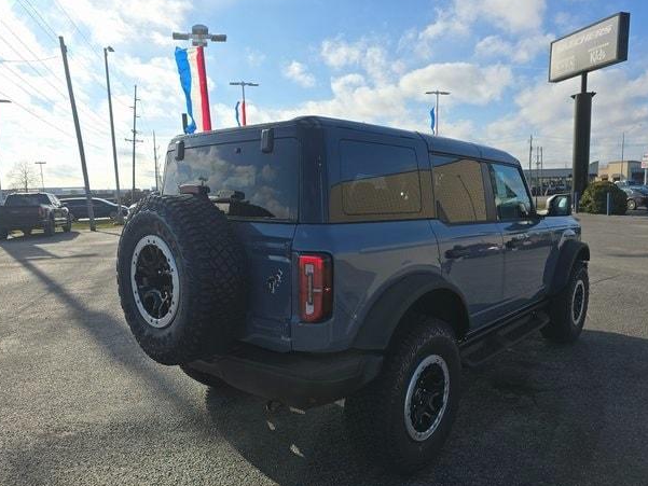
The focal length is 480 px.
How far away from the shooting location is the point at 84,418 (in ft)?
11.2

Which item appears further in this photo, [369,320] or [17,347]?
[17,347]

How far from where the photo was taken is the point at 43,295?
754cm

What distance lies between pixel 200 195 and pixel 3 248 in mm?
15067

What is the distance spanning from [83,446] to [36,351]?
232cm

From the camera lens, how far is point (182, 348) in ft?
8.00

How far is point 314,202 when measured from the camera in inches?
94.8

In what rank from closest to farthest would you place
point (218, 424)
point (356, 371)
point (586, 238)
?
point (356, 371)
point (218, 424)
point (586, 238)

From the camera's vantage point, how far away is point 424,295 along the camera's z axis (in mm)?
2768

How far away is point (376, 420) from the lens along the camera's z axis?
2.48 meters

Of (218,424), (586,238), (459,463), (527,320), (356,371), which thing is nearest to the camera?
(356,371)

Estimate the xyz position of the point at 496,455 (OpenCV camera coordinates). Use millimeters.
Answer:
(1025, 1261, 2829)

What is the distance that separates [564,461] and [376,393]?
1.24 meters

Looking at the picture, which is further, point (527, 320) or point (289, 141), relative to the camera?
point (527, 320)

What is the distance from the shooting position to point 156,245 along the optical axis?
257cm

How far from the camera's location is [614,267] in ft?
29.8

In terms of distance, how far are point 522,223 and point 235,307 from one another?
266 centimetres

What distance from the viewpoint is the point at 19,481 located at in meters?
2.64

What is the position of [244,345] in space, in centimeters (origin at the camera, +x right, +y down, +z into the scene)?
(-44, 56, 262)

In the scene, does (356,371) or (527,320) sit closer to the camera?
(356,371)

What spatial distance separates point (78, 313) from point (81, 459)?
13.1 feet

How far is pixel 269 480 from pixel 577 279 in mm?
3715

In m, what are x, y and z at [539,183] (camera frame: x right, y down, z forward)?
(33.71, -9.27, 74.23)
